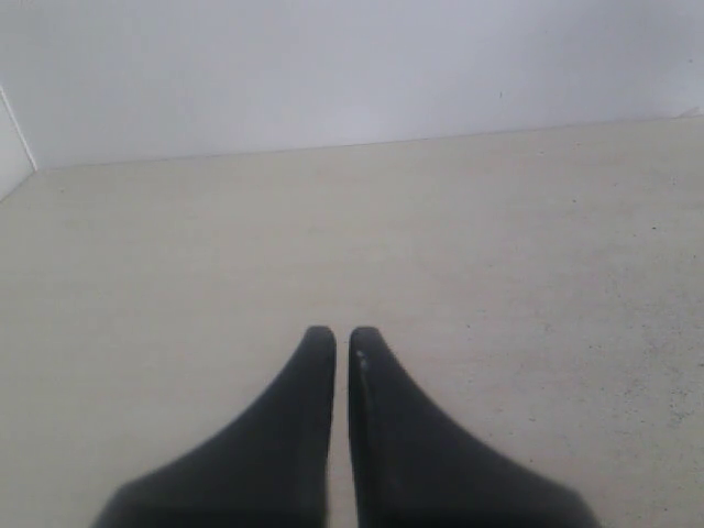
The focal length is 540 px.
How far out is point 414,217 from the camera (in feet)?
1.660

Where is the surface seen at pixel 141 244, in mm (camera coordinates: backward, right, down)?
(-522, -200, 5)

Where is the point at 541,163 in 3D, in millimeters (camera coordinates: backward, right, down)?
(-571, 201, -80)

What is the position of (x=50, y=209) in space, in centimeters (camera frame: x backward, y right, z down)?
(-61.1, -33.5, -3.3)

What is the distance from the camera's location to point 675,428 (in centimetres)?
29.3

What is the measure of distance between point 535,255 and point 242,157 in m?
0.388

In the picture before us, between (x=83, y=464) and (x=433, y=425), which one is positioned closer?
(x=433, y=425)

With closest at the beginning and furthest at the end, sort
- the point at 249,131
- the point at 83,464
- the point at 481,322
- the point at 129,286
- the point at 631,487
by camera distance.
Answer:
the point at 631,487 < the point at 83,464 < the point at 481,322 < the point at 129,286 < the point at 249,131

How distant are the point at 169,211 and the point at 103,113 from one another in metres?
0.180

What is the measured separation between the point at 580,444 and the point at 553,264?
0.160m

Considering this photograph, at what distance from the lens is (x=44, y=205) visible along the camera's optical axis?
0.624m

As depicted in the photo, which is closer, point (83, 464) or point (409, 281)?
point (83, 464)

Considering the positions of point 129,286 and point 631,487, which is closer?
point 631,487

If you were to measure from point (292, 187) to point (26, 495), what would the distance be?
36.6 cm

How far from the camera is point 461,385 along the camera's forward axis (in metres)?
0.335

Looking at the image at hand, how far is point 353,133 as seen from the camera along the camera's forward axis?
67.8 centimetres

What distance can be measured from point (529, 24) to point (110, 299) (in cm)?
51.9

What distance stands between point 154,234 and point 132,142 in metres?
0.196

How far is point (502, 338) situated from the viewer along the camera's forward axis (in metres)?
0.364

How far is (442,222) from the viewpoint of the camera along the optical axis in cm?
49.3

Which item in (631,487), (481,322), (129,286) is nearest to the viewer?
(631,487)

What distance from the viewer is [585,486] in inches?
10.72

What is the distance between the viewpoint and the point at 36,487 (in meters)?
0.313
